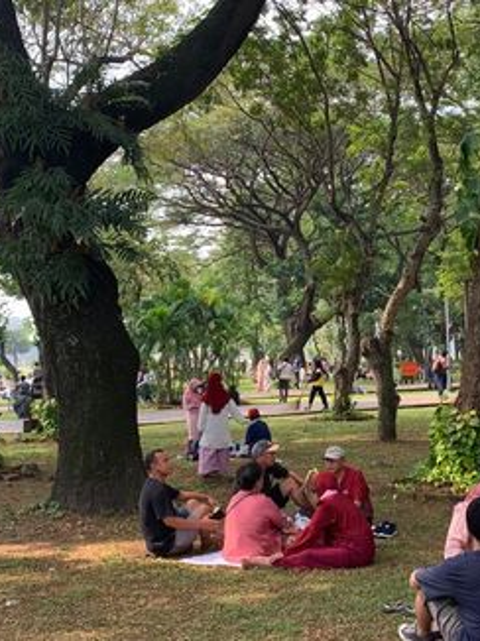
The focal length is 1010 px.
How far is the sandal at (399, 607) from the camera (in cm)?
643.6
